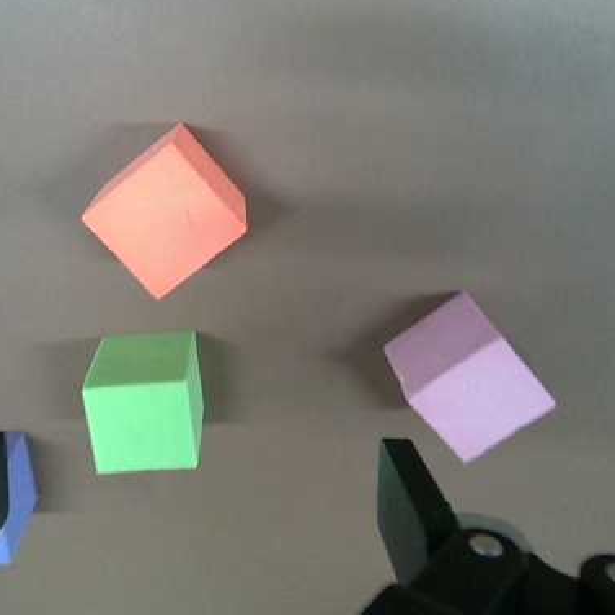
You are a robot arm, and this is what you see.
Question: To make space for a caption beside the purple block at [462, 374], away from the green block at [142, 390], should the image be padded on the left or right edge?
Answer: Right

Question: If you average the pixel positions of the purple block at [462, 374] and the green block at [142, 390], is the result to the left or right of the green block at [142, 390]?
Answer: Right

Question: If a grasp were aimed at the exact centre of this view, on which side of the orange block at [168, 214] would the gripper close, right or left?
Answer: Right

